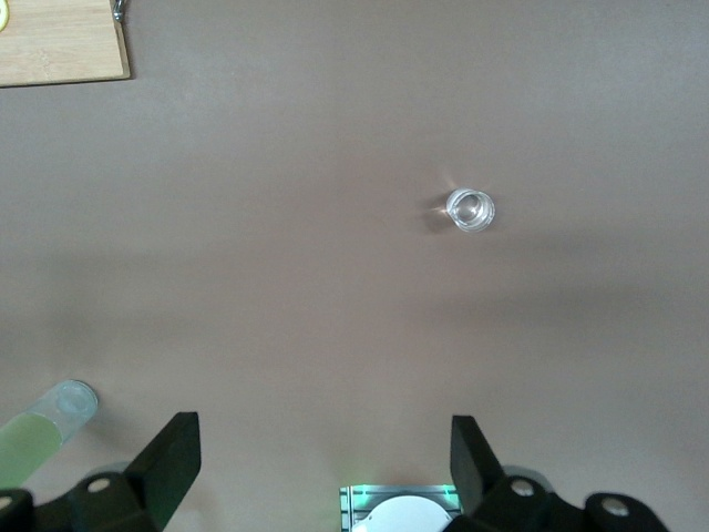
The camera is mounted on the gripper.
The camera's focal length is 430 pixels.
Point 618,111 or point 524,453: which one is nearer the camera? point 618,111
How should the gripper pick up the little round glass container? Grip it gently by its sides and keep it upright, since glass can break.
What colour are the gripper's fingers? The gripper's fingers are black.
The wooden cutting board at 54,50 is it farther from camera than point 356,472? No
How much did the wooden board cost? I can't tell its price from the photo.
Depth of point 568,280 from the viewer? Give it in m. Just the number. 0.584
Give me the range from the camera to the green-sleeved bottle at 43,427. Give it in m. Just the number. 0.566
